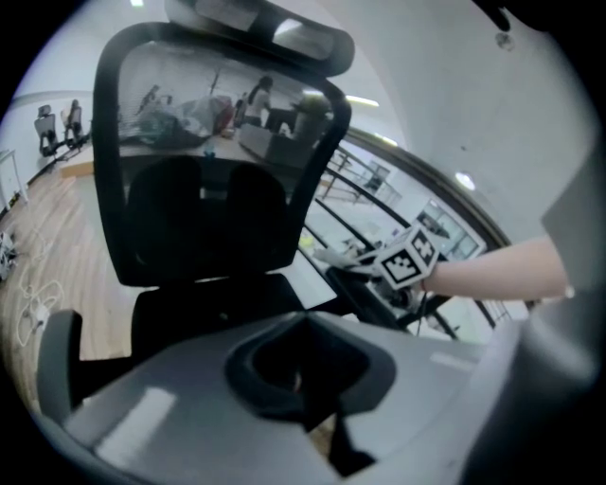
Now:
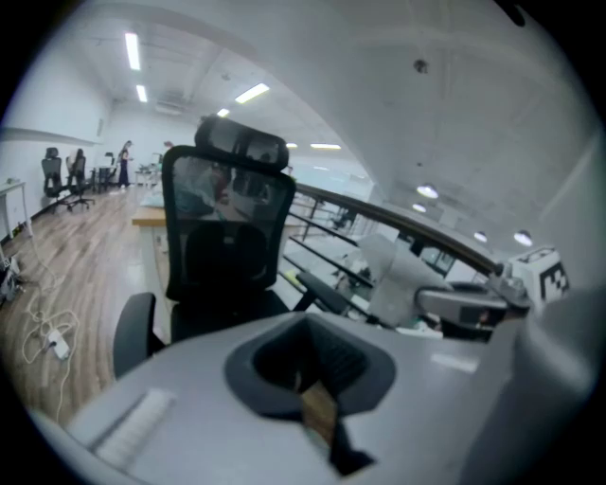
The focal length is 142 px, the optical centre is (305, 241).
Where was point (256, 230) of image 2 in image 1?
[268, 178]
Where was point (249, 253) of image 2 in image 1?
[252, 220]
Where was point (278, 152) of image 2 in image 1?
[336, 43]
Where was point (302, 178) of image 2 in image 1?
hidden
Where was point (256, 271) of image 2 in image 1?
[261, 249]
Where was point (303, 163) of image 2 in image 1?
hidden
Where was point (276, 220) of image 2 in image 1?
[309, 165]
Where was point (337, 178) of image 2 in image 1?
hidden
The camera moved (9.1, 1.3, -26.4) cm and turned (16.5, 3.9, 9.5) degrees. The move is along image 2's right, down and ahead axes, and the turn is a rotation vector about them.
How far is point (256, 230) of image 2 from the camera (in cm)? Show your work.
Same point in image 1: (268, 178)
Lens distortion: small
With the camera's turn undone = (268, 178) rotated by (-16.5, -3.9, -9.5) degrees = (254, 229)
Disparity in x = 254 - 256 = -2 px, too small to triangulate
Depth ≈ 55.4 cm
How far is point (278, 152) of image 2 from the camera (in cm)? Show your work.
Same point in image 1: (336, 43)
Lens distortion: too large to triangulate
Depth ≈ 51.5 cm
